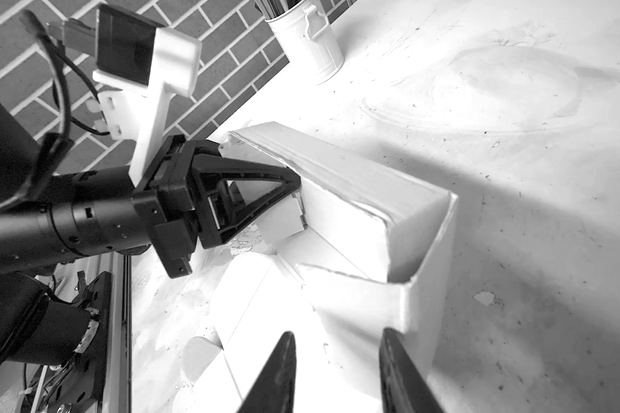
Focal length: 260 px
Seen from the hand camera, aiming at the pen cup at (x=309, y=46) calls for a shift up.
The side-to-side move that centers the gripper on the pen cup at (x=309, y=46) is 3.9 cm to the left.
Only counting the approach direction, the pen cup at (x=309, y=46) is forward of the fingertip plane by 42.3 cm.
